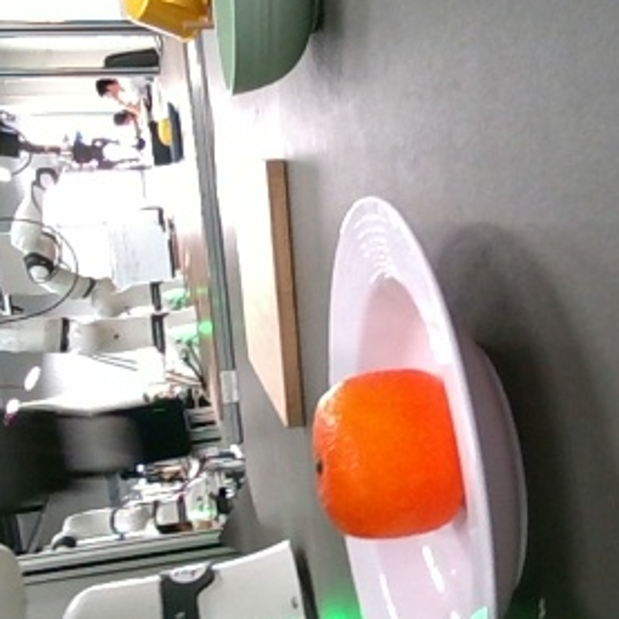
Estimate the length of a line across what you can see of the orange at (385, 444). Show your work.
Actual size ≈ 6.3 cm
Edges: (377, 372), (397, 536)
Apparent size = √((397 − 377)² + (536 − 372)²) = 165 px
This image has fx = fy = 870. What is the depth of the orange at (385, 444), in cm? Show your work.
Distance = focal length × actual size ÷ apparent size = 870 × 6.3 ÷ 165 = 33.2 cm
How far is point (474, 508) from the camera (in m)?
0.238
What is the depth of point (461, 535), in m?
0.341
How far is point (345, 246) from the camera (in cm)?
36.9
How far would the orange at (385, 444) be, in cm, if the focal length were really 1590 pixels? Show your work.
Distance = focal length × actual size ÷ apparent size = 1590 × 6.3 ÷ 165 = 60.7 cm
